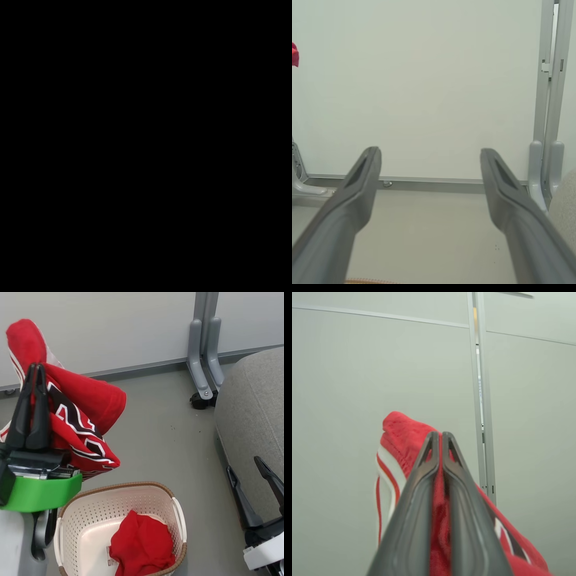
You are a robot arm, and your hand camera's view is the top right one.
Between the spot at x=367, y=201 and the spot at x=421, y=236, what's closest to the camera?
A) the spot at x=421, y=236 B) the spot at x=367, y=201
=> B)
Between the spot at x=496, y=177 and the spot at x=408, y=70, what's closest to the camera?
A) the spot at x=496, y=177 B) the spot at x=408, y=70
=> A)
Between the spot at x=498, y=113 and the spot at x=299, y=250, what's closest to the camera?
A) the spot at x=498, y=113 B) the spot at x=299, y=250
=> B)
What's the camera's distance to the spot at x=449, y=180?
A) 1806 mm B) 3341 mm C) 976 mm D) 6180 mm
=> C)
